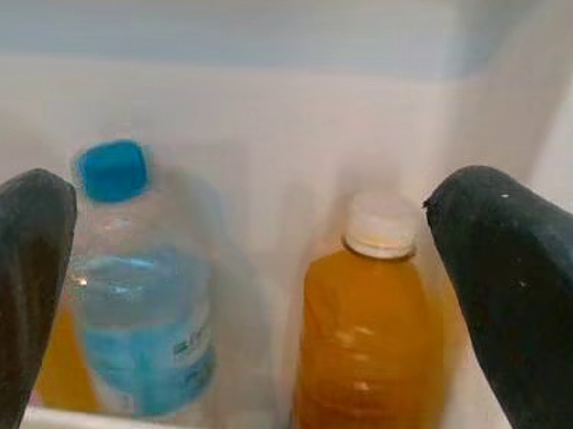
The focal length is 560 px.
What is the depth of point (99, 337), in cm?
23.7
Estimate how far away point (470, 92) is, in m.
0.206
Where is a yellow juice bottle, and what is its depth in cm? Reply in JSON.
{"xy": [370, 337], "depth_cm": 22.3}
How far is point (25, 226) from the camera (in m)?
0.077
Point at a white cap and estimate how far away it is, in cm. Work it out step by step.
Location: (382, 219)
Opposite edges: (347, 219), (416, 229)
Size in the image = √((416 - 347)² + (229 - 219)²) = 70 px
Real size ≈ 2.7 cm
Distance from the camera = focal length · real size / size in the image = 560 · 2.7 / 70 = 21.6 cm
